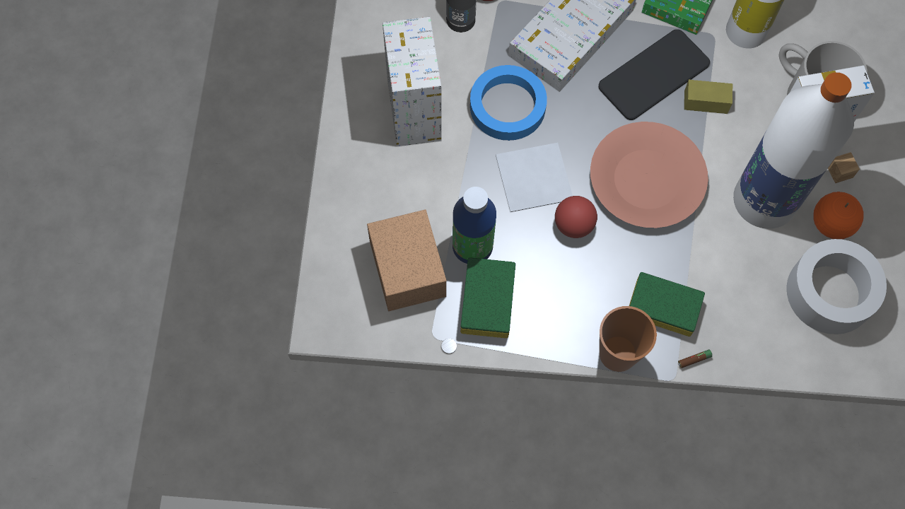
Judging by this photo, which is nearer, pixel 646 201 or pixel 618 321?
pixel 618 321

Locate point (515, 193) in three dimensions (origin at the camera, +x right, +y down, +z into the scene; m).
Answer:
(0.087, -0.084, 1.565)

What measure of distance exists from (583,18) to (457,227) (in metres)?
0.403

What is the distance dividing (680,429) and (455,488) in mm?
467

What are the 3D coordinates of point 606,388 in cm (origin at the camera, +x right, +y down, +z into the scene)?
(31.3, 27.2, 232.5)

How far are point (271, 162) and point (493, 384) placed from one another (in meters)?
0.695

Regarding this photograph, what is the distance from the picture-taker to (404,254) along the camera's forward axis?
1.467 metres

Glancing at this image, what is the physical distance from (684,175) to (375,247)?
0.442m

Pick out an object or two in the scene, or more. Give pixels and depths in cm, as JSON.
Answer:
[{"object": "plate", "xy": [649, 174], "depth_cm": 157.5}, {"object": "box", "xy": [413, 80], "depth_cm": 145.7}]

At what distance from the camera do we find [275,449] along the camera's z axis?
7.458ft

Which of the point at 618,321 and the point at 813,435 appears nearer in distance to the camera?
the point at 618,321

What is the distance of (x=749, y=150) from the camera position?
1595 millimetres

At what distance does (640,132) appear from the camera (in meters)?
1.587

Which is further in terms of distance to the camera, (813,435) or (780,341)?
(813,435)

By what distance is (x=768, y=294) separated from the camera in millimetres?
1516

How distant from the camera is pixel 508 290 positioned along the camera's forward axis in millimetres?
1484

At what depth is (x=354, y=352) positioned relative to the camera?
148.3 cm

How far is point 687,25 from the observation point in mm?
1652
